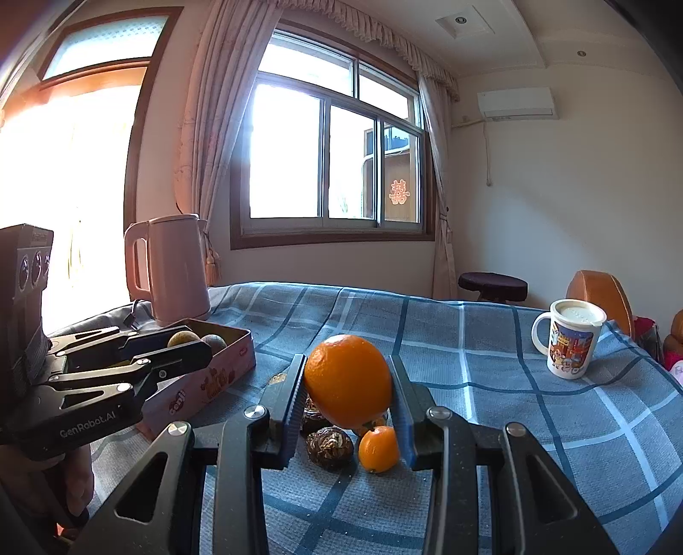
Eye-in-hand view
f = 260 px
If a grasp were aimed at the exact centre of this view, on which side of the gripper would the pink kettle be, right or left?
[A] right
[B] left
[B]
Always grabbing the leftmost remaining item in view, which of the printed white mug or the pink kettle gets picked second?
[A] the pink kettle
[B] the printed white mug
[B]
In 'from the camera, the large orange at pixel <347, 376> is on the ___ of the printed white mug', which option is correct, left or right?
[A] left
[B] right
[A]
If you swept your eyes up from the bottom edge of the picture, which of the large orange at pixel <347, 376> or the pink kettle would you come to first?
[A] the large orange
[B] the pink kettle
[A]
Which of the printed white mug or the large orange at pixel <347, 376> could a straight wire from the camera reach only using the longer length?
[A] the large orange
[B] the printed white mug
[B]
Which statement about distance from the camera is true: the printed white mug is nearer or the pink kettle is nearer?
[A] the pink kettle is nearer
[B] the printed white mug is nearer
[B]
